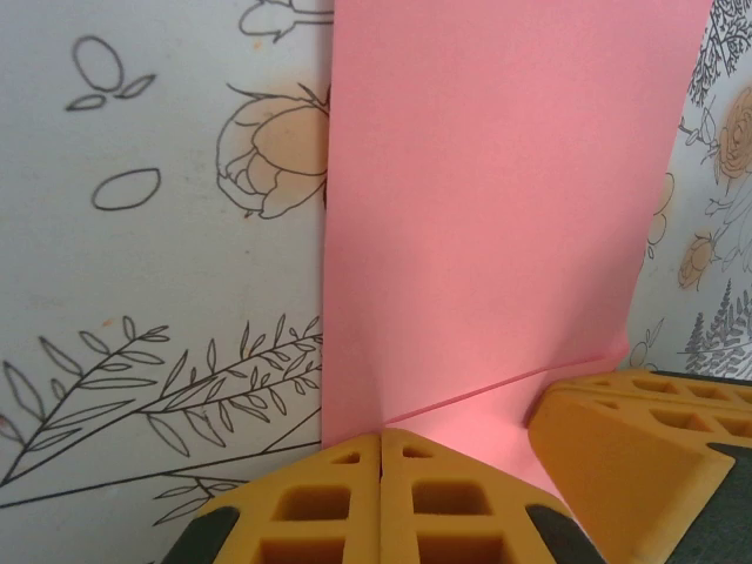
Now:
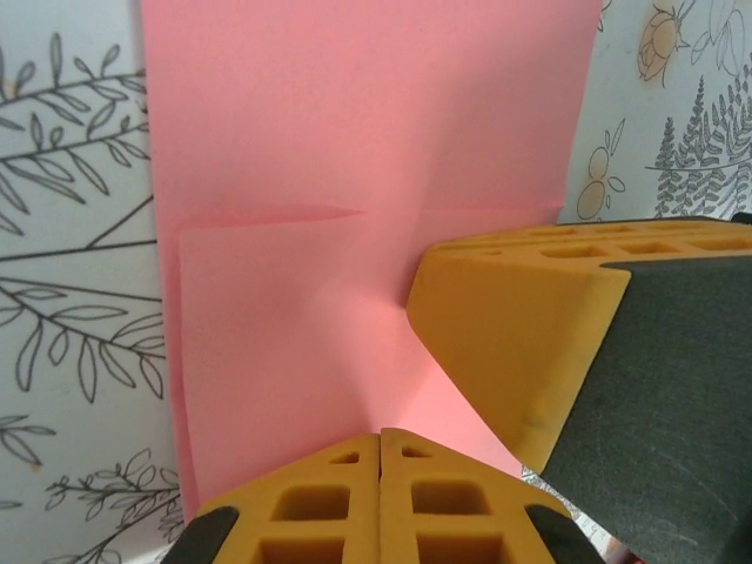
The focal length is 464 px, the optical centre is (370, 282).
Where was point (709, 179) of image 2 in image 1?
[730, 356]
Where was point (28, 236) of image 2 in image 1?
[230, 446]
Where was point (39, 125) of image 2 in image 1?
[258, 371]
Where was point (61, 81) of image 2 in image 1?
[280, 342]
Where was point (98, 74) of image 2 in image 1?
[303, 335]
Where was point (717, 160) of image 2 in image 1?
[738, 340]
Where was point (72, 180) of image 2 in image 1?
[268, 406]
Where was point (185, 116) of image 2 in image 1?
[350, 356]
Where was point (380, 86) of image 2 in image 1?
[484, 319]
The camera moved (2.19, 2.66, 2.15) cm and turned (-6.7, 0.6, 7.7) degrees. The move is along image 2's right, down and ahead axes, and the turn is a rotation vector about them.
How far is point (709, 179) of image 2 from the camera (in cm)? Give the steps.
Match in image 1: (730, 356)
Lens distortion: small
Corrected for the turn = (730, 356) rotated by (6.7, -0.6, -7.7) degrees = (723, 253)
Parallax in y = 253 - 179 = 74 px
Pixels from centre = 253 - 282 = -29 px
Depth = (focal length × move down - pixels from centre × move ahead) / parallax = (464 × 2.66 - (-29) × 2.15) / 74 = (1234.24 - (-62.35)) / 74 = 1296.59 / 74 = 17.5 cm
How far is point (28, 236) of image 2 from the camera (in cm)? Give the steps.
Match in image 1: (230, 446)
Lens distortion: small
Corrected for the turn = (230, 446) rotated by (6.7, -0.6, -7.7) degrees = (249, 404)
Parallax in x = 249 - 28 = 221 px
Pixels from centre = 249 - 370 = -121 px
Depth = (focal length × move right - pixels from centre × move ahead) / parallax = (464 × 2.19 - (-121) × 2.15) / 221 = (1016.16 - (-260.15)) / 221 = 1276.31 / 221 = 5.8 cm
